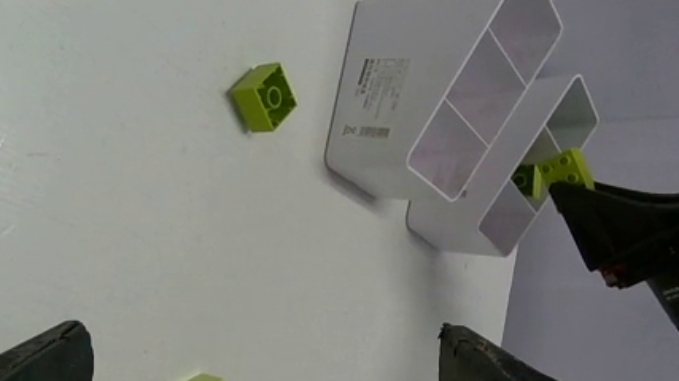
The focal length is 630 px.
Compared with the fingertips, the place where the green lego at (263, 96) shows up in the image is higher.
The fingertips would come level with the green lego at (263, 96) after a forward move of 24.9cm.
